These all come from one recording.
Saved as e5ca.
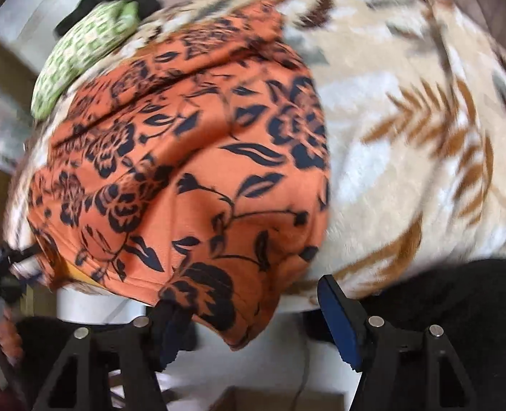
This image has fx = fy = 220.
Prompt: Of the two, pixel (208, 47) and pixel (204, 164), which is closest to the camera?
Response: pixel (204, 164)

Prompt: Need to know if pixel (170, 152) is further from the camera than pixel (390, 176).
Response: yes

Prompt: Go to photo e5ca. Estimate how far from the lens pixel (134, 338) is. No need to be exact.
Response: 6 cm

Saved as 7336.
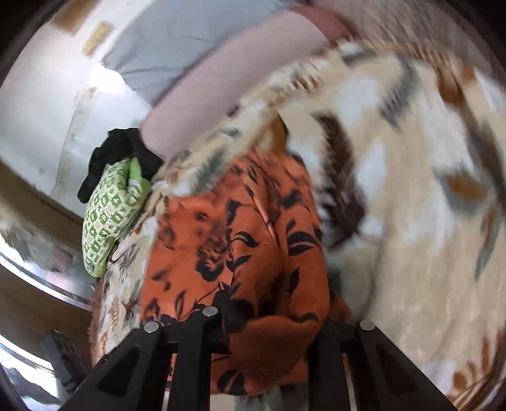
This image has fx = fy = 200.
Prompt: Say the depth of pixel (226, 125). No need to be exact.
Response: 44 cm

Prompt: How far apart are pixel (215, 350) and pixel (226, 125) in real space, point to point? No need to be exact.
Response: 48 cm

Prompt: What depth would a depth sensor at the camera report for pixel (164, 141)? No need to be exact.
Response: 51 cm

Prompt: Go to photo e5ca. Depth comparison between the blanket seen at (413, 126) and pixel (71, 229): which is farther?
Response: pixel (71, 229)

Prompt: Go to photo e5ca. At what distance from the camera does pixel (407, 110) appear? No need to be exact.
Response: 14 cm

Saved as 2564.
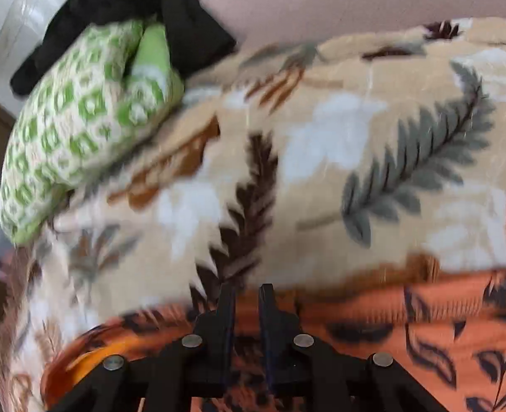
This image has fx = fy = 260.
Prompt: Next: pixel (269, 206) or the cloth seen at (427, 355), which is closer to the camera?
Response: the cloth seen at (427, 355)

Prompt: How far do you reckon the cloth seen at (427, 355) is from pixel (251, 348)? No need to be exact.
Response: 9 cm

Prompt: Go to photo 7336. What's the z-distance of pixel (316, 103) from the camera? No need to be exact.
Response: 27 cm

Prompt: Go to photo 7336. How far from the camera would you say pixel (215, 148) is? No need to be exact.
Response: 41 cm

